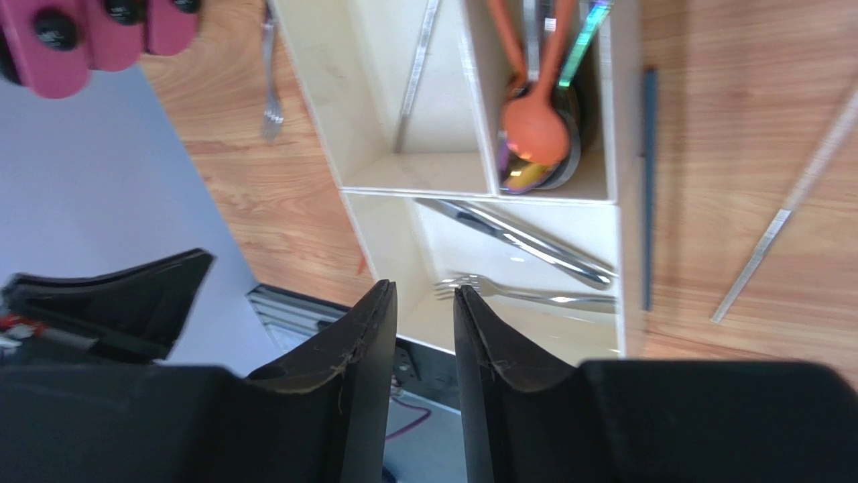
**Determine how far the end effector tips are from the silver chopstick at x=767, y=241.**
0.251 m.

